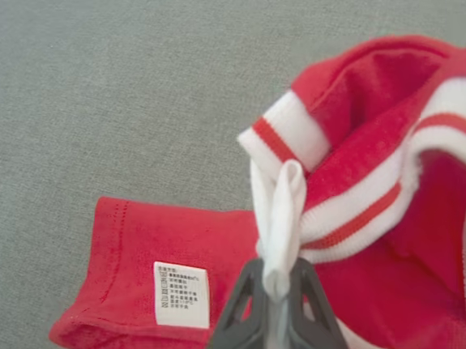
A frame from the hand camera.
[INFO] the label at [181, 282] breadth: 26 millimetres.
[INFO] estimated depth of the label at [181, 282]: 201 millimetres.
